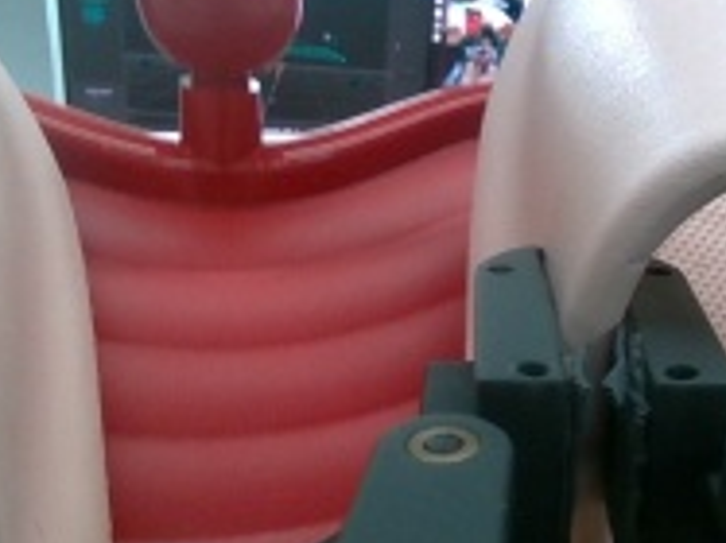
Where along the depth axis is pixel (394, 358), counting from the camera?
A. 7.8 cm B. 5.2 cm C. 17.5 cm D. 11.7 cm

C.

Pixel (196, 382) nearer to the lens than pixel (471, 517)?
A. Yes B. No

B.

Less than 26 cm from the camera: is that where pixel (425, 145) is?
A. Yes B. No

A.

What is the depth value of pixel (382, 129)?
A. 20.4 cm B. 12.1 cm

A.

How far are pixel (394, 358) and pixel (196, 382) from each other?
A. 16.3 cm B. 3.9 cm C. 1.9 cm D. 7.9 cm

B.

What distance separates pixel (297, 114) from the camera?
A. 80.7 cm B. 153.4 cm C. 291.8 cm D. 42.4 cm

B.

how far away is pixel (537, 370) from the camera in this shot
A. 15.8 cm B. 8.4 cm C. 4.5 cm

B.

